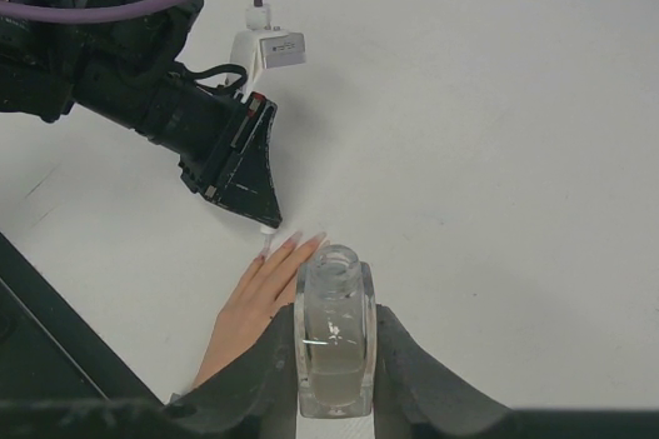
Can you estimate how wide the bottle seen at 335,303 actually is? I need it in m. approx. 0.019 metres
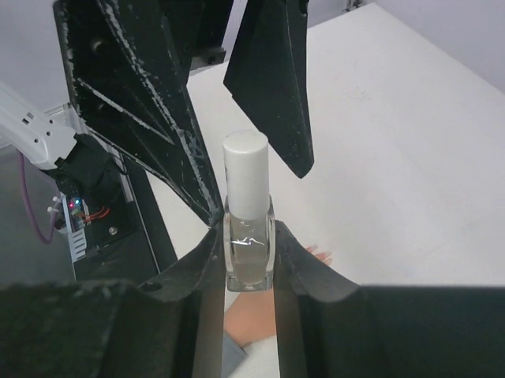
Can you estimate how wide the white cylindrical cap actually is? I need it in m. approx. 0.015 metres
